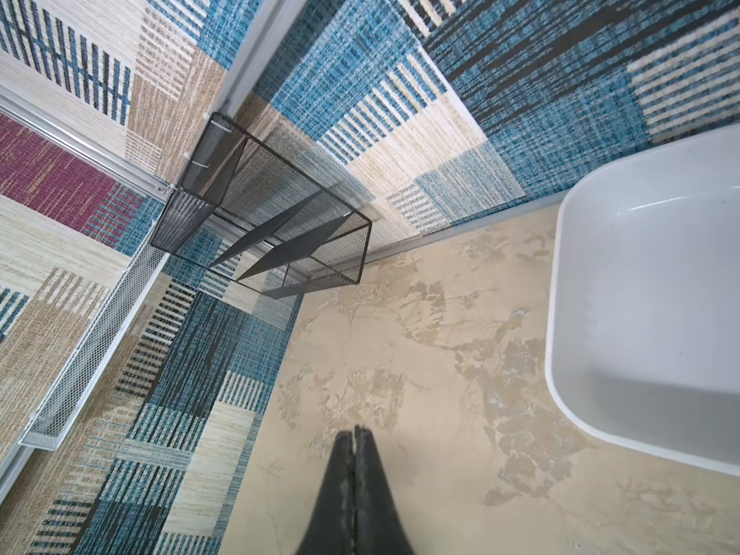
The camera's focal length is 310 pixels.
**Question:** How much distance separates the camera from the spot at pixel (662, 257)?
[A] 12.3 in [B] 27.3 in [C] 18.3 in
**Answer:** A

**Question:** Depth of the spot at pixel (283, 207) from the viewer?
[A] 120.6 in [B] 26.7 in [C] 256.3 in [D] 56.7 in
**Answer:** B

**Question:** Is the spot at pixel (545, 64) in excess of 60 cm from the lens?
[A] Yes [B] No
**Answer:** B

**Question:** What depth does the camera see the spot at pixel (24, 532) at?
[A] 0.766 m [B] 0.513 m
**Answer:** B

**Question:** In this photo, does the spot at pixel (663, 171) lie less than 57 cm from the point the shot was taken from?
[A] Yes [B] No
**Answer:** A

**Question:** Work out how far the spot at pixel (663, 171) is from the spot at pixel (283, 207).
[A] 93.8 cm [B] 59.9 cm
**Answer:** B

